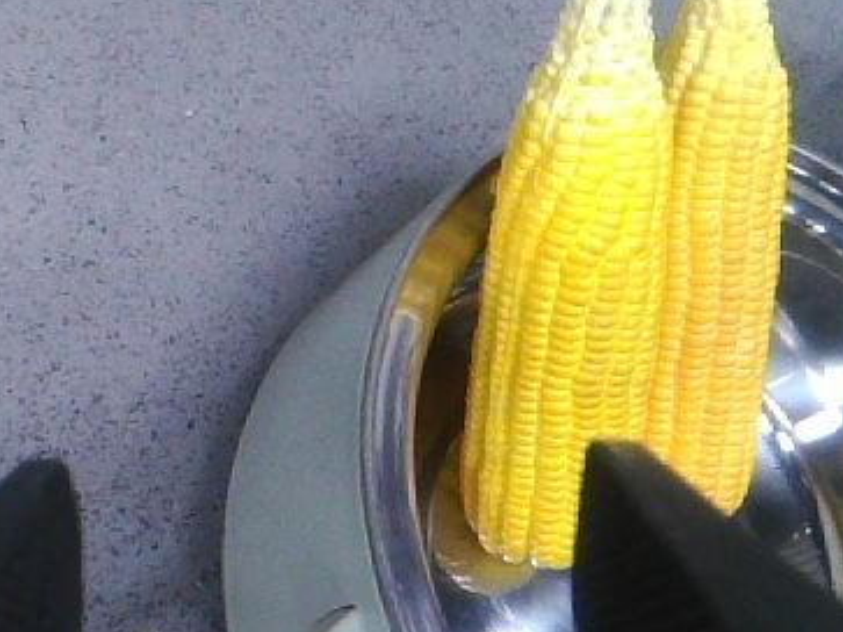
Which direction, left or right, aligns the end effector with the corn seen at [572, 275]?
right
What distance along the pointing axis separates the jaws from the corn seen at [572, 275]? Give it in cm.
15.9 centimetres
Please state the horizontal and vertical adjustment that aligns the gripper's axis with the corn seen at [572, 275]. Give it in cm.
6.3 centimetres right, 4.2 centimetres down
